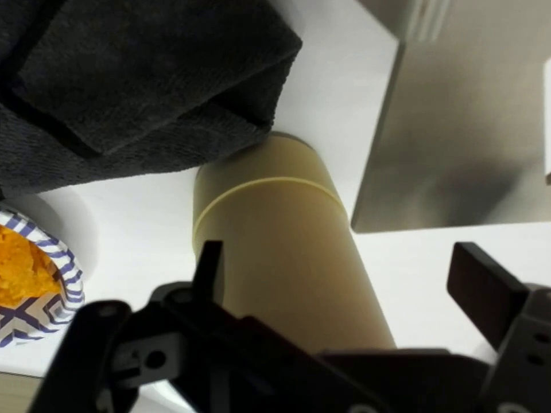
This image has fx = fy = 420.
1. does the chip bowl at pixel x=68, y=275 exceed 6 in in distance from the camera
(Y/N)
Y
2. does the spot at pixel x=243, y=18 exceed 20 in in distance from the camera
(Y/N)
N
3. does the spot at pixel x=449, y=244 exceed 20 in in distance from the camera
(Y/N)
N
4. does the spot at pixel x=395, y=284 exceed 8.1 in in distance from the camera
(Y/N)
Y
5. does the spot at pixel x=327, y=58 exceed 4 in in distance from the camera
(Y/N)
Y
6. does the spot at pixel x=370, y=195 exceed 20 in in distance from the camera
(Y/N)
N
